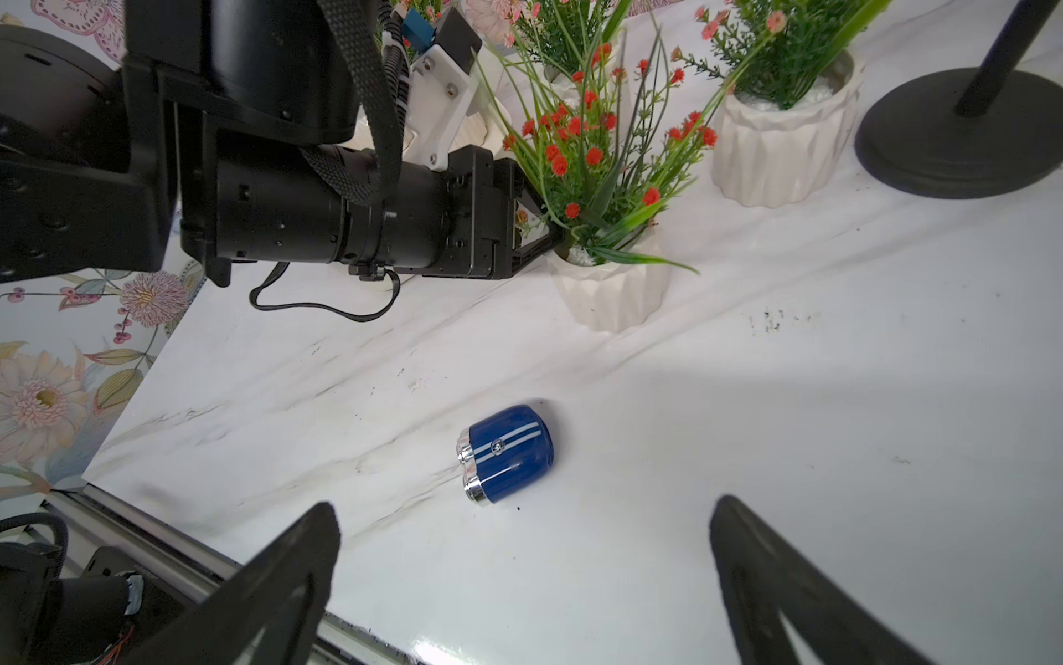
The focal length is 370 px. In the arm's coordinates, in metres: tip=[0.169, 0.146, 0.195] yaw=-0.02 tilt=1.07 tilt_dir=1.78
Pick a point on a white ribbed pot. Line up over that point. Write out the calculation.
White ribbed pot: pixel (777, 151)
Spot straight below the gripper: (629, 555)
Offset right in the picture: about 0.148 m
Offset up in the picture: about 0.236 m
Picture right, in the arm's axes = (cos(yaw), sin(yaw)) = (cos(-0.02), sin(-0.02)) = (1.000, -0.020)
Picture up, in the arm's axes = (-sin(yaw), cos(yaw)) = (0.020, 1.000)
Move = offset right * picture right + offset up * picture up = 0.148 * (1.000, -0.020) + 0.236 * (0.020, 1.000) = (0.153, 0.233) m
New position = tip + move = (0.169, 0.146) + (0.153, 0.233) = (0.322, 0.379) m
Distance to move = sqrt(0.153^2 + 0.233^2) = 0.279 m
Already lined up (within 0.02 m)? 0.279 >= 0.02, so no
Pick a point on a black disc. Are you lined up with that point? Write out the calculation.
Black disc: pixel (935, 153)
Spot straight below the gripper: (629, 555)
Offset right in the picture: about 0.251 m
Offset up in the picture: about 0.230 m
Picture right, in the arm's axes = (cos(yaw), sin(yaw)) = (cos(-0.02), sin(-0.02)) = (1.000, -0.020)
Picture up, in the arm's axes = (-sin(yaw), cos(yaw)) = (0.020, 1.000)
Move = offset right * picture right + offset up * picture up = 0.251 * (1.000, -0.020) + 0.230 * (0.020, 1.000) = (0.256, 0.225) m
New position = tip + move = (0.169, 0.146) + (0.256, 0.225) = (0.425, 0.371) m
Distance to move = sqrt(0.256^2 + 0.225^2) = 0.341 m
Lined up (within 0.02 m)? 0.341 >= 0.02, so no
